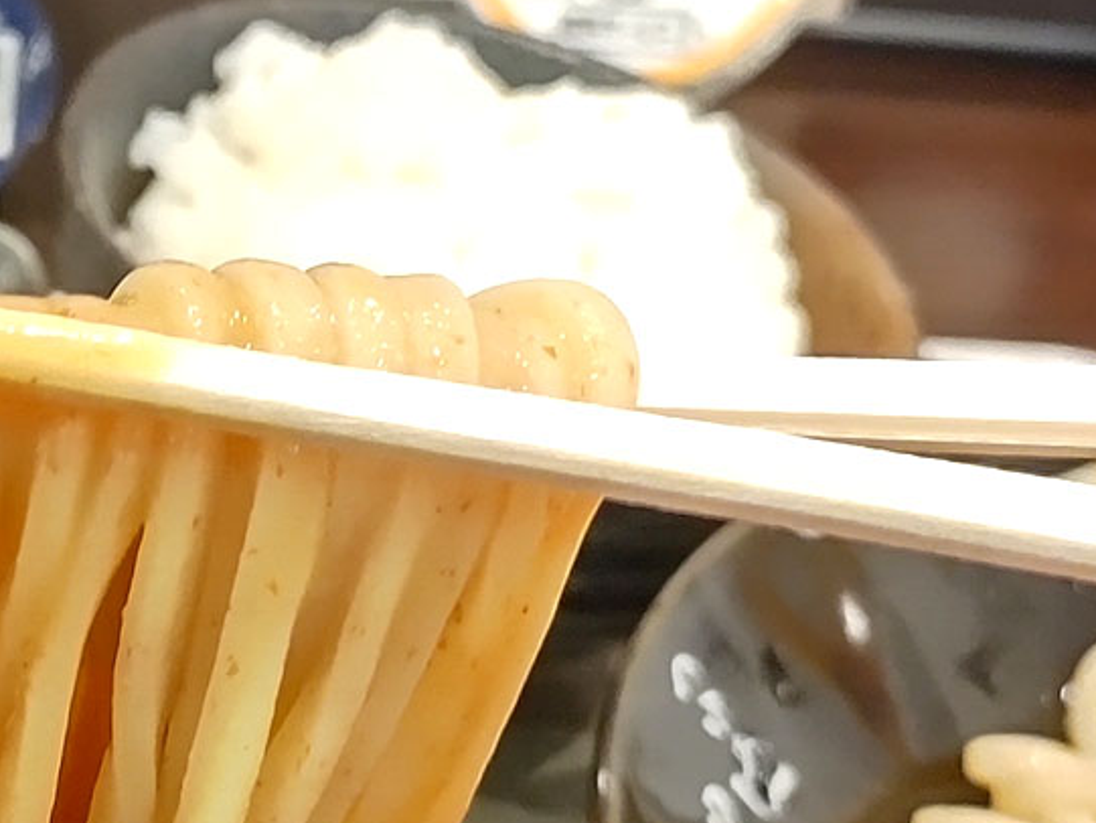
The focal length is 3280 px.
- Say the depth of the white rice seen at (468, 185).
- 54 cm
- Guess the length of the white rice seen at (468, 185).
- 11 cm
